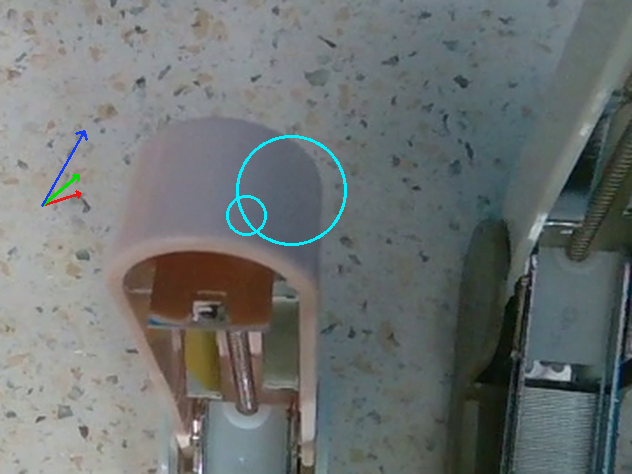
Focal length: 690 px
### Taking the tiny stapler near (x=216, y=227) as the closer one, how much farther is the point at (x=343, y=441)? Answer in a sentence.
The point at (x=343, y=441) is 6.4cm farther back.

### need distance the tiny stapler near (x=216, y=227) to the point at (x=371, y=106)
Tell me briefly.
Estimated: 7.9cm.

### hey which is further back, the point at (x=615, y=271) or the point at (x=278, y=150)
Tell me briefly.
The point at (x=615, y=271), by depth.

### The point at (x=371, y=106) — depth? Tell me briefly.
13.8cm.

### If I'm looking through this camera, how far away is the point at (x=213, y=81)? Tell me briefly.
Around 13.9cm.

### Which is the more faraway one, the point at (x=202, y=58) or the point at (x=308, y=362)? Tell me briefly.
The point at (x=202, y=58), by depth.

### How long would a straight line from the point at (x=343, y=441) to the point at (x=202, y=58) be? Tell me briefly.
Close to 8.0cm.

